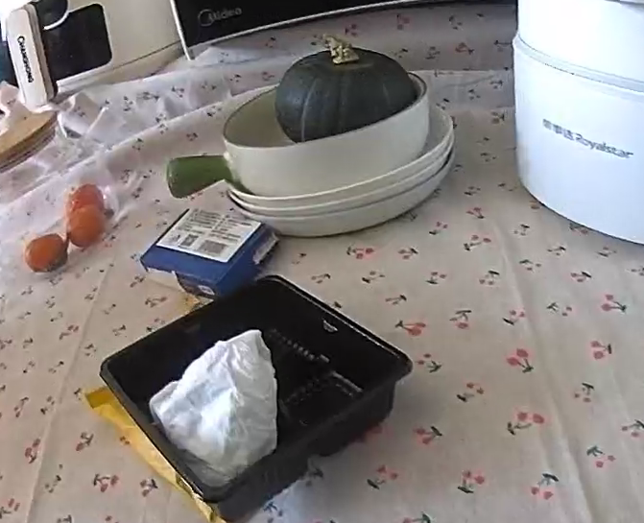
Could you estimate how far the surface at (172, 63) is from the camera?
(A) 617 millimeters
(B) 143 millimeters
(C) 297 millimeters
(A)
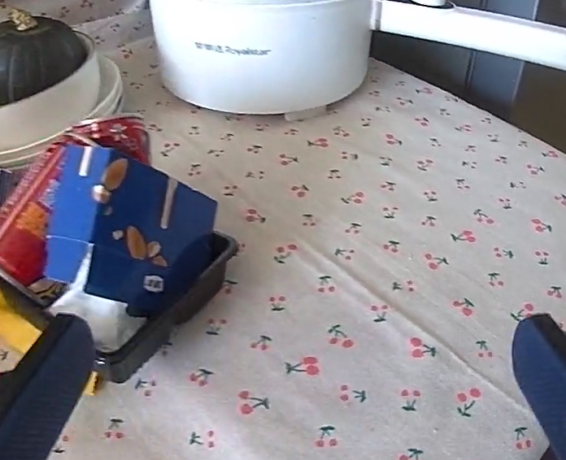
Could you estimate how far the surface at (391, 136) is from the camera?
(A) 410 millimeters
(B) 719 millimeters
(A)
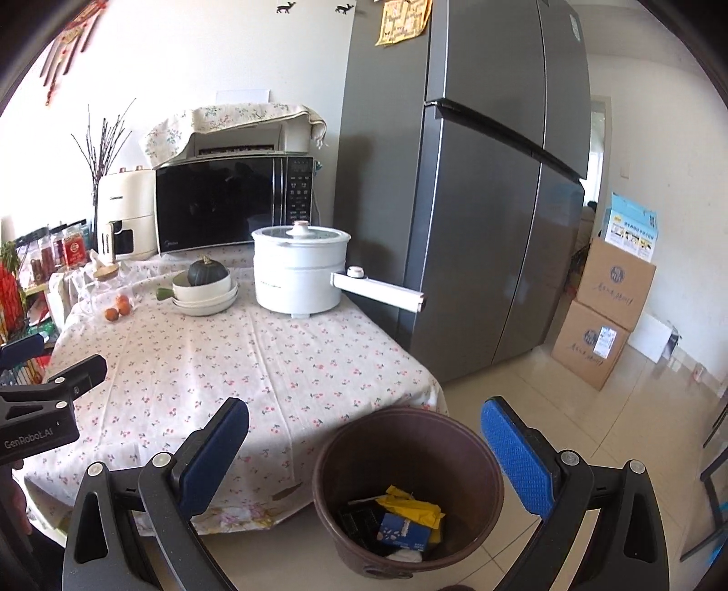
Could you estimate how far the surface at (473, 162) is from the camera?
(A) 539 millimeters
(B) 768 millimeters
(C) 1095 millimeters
(A)
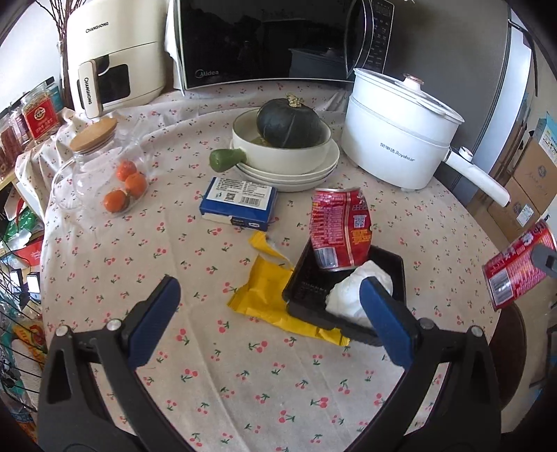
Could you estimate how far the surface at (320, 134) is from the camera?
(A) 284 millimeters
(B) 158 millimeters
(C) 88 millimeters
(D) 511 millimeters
(A)
